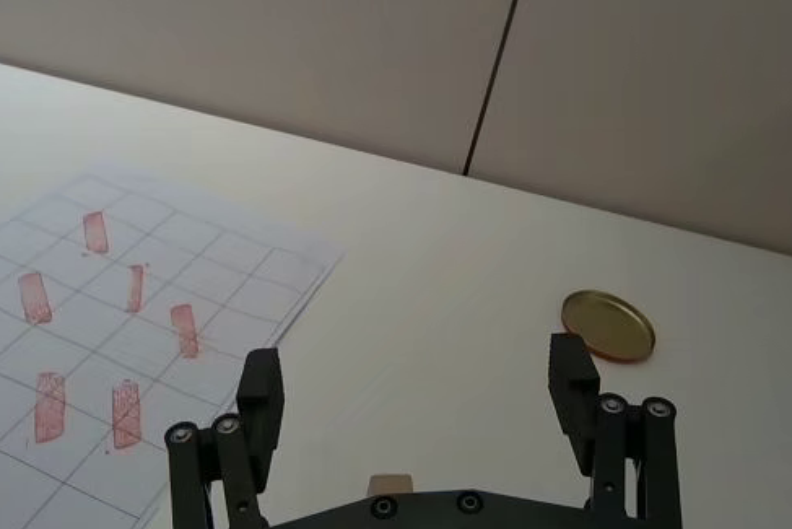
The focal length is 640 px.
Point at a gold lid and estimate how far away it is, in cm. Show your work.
Pixel: (612, 326)
Endpoints: (565, 302), (651, 351)
Apparent size = √((651 - 565)² + (351 - 302)²) = 99 px
Actual size ≈ 6.4 cm
Distance = focal length · actual size / apparent size = 640 · 6.4 / 99 = 41.4 cm
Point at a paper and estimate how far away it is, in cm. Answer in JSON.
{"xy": [101, 318], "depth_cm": 35.7}
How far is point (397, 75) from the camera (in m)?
0.54
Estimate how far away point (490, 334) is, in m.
0.41
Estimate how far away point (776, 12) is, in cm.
47.0
